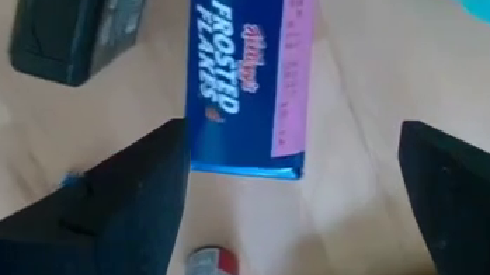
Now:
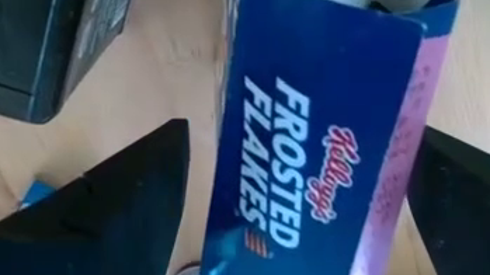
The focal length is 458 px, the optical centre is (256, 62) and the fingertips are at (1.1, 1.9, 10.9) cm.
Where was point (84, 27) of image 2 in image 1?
[106, 19]
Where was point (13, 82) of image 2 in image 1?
[58, 55]
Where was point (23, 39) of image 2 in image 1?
[65, 23]
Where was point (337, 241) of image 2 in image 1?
[261, 107]
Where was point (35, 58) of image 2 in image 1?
[72, 34]
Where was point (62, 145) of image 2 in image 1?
[89, 143]
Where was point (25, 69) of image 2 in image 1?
[66, 44]
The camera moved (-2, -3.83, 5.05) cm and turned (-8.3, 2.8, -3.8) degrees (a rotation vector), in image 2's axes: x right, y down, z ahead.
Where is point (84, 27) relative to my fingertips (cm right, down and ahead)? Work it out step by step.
Match in image 1: (106, 19)
Lens distortion: small
Without the rotation = (106, 19) rotated by (8.3, -2.8, 3.8) degrees = (82, -62)
Disparity in y = -62 − 27 = -89 px
Pixels from centre = -62 − 62 = -124 px
Depth = (focal length × move down − pixels from centre × move ahead) / disparity = (458 × (-3.83) − (-124) × 5.05) / (-89) = (-1754.14 − (-626.2)) / (-89) = -1127.94 / (-89) = 12.7 cm
Right of the camera = (x − centre x) × depth / focal length = (84 − 256) × 12.7 / 458 = -4.8 cm
Down from the camera = (y − centre y) × depth / focal length = (27 − 62) × 12.7 / 458 = -1.0 cm
Offset = (right, down, depth) − fingertips = (-4.8, -1.0, 12.7) − (1.1, 1.9, 10.9) = (-5.9, -2.9, 1.8) cm
Is that point where the fingertips would close? no
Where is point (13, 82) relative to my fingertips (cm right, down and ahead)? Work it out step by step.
Match in image 1: (58, 55)
Lens distortion: small
Without the rotation = (58, 55) rotated by (8.3, -2.8, 3.8) degrees = (31, -27)
Disparity in y = -27 − 82 = -109 px
Pixels from centre = -27 − 62 = -89 px
Depth = (focal length × move down − pixels from centre × move ahead) / disparity = (458 × (-3.83) − (-89) × 5.05) / (-109) = (-1754.14 − (-449.45)) / (-109) = -1304.69 / (-109) = 12.0 cm
Right of the camera = (x − centre x) × depth / focal length = (13 − 256) × 12.0 / 458 = -6.4 cm
Down from the camera = (y − centre y) × depth / focal length = (82 − 62) × 12.0 / 458 = 0.5 cm
Offset = (right, down, depth) − fingertips = (-6.4, 0.5, 12.0) − (1.1, 1.9, 10.9) = (-7.5, -1.4, 1.1) cm
Is that point where the fingertips would close? no
